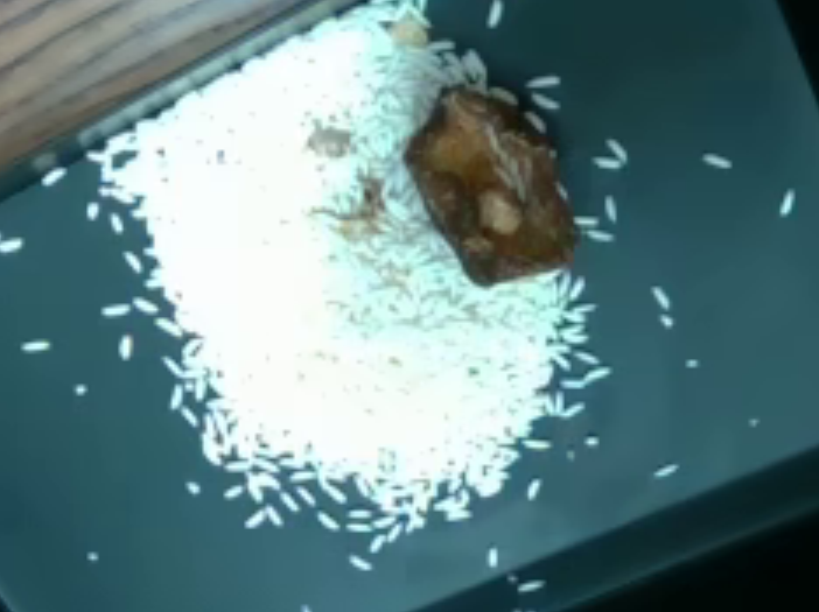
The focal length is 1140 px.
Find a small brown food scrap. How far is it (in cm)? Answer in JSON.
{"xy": [481, 159], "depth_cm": 24.1}
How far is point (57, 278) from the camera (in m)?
0.27
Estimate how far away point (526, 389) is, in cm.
28.4
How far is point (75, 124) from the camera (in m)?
0.26
